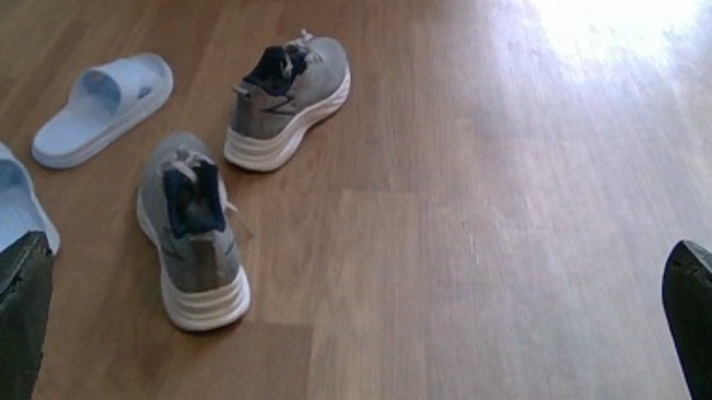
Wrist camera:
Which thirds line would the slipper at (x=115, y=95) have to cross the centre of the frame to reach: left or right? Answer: Right.
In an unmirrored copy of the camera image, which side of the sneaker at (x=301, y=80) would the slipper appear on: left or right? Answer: Left.
